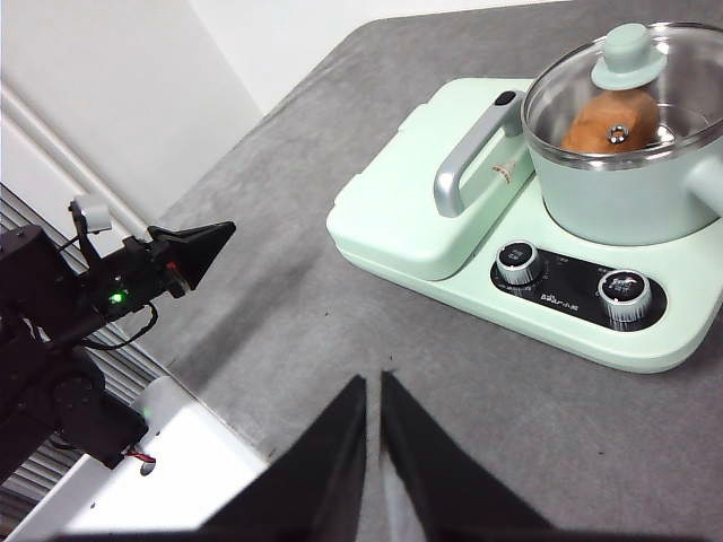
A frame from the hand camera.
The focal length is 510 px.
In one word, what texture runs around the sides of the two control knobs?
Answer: Ridged
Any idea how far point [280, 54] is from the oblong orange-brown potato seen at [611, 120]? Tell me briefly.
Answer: Best guess: 114.8 centimeters.
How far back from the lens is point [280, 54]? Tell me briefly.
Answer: I'd say 134.1 centimeters.
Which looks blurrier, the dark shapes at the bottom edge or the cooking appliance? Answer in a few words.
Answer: The dark shapes at the bottom
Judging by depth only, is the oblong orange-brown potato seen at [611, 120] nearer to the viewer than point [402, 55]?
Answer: yes
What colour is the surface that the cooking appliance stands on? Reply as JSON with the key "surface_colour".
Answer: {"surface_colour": "grey"}
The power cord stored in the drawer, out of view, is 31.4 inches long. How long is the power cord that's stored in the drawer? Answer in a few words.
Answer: 31.4 inches
